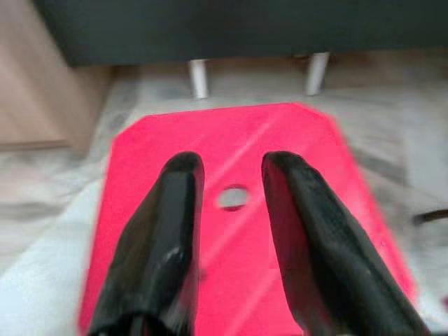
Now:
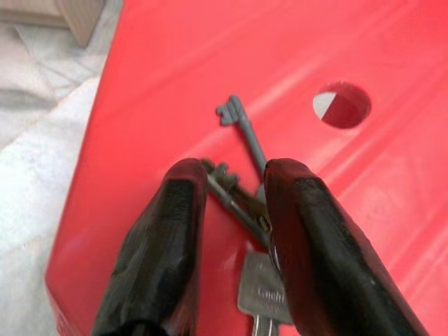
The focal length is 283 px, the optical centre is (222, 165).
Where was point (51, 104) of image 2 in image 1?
[58, 210]
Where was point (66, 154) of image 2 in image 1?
[74, 251]
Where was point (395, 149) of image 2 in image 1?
[261, 217]
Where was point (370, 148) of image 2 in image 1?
[247, 220]
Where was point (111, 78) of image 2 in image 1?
[106, 205]
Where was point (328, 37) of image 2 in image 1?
[225, 158]
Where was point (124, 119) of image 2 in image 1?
[115, 227]
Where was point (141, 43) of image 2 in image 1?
[121, 182]
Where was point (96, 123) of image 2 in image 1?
[100, 232]
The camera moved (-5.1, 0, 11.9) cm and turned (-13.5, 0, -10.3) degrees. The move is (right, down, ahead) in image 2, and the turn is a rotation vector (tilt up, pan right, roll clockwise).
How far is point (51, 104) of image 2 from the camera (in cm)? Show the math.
Same point in image 1: (58, 210)
Lens distortion: small
With the camera's turn undone = (58, 210) rotated by (13.5, 0, 10.3) degrees = (58, 113)
Disparity in y = 113 - 104 = 9 px, too small to triangulate
Depth by eye ~ 64.1 cm
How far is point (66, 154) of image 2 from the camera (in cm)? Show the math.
Same point in image 1: (74, 251)
Lens distortion: small
With the camera's turn undone = (74, 251) rotated by (13.5, 0, 10.3) degrees = (72, 156)
Disparity in x = 72 - 66 = 6 px, too small to triangulate
Depth by eye ~ 59.2 cm
